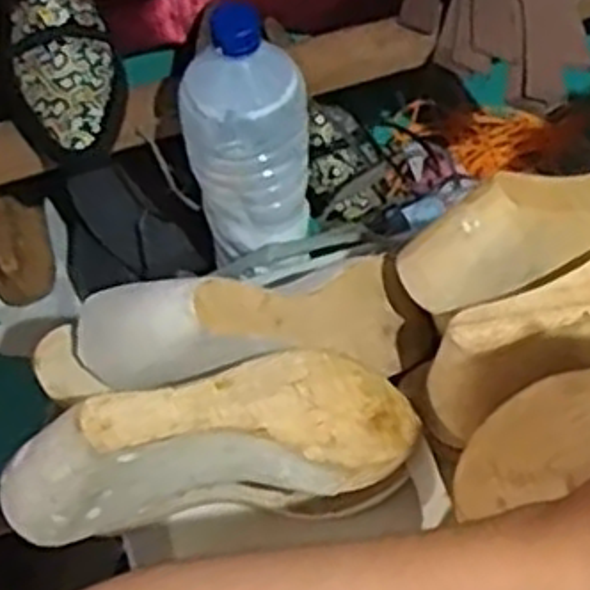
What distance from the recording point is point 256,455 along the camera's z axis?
0.551 meters

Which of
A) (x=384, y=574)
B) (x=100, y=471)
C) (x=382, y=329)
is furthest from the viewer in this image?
(x=382, y=329)

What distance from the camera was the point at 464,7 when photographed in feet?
2.590

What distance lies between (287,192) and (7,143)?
19.9 centimetres

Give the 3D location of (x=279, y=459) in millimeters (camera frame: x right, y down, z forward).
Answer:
(-8, 87, 554)

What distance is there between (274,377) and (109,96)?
10.15 inches

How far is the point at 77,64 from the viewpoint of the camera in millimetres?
719

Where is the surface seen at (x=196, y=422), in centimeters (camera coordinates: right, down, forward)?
(-5.0, 6.5, 53.2)

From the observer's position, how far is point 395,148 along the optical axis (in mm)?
971

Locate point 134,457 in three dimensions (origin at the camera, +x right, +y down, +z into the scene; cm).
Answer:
(-7.9, 8.0, 51.5)

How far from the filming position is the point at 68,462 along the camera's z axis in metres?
0.510

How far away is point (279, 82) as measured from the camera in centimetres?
67.7

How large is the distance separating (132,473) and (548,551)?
0.740ft

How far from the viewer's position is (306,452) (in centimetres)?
55.4

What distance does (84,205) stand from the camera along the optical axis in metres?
0.893

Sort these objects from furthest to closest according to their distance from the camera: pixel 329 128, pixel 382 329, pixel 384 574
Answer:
pixel 329 128, pixel 382 329, pixel 384 574

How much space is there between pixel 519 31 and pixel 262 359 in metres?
0.367

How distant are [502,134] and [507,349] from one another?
1.449 feet

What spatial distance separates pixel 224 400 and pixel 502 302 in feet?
0.578

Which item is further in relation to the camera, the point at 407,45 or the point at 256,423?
the point at 407,45

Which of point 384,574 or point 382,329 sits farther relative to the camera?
point 382,329

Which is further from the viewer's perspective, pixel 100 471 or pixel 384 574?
pixel 100 471

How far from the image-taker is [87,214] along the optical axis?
0.897m
